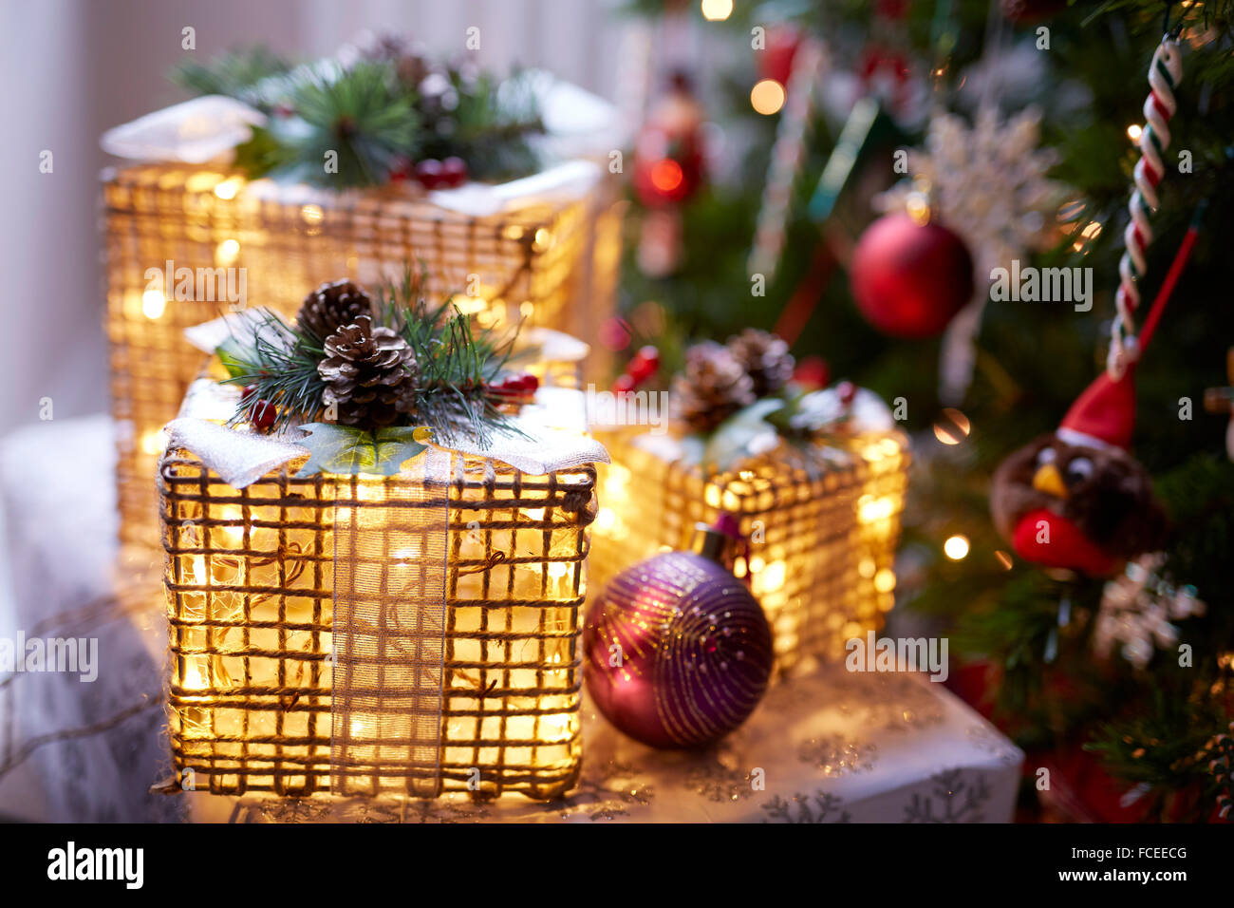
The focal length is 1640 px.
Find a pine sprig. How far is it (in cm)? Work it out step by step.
Location: (375, 118)
Opposite edges: (172, 77), (542, 128)
Span in pixels = sqrt((542 - 172)**2 + (128 - 77)**2) = 373 px
Actual span ~ 17.3 cm
Distance = focal length * actual span / span in pixels = 1640 * 17.3 / 373 = 76.1 cm
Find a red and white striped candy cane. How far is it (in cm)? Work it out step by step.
Location: (1143, 200)
Opposite edges: (1115, 378), (1170, 35)
Span in pixels = sqrt((1170 - 1115)**2 + (378 - 35)**2) = 347 px
Actual span ~ 13.6 cm
Distance = focal length * actual span / span in pixels = 1640 * 13.6 / 347 = 64.3 cm
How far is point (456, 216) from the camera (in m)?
0.720
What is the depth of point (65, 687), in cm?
72.4
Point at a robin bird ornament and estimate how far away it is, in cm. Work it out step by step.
Location: (1081, 489)
Opposite edges: (1052, 566), (1128, 370)
Span in pixels = sqrt((1128 - 1052)**2 + (566 - 370)**2) = 210 px
Actual span ~ 8.6 cm
Distance = focal length * actual span / span in pixels = 1640 * 8.6 / 210 = 67.2 cm
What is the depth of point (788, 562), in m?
0.700
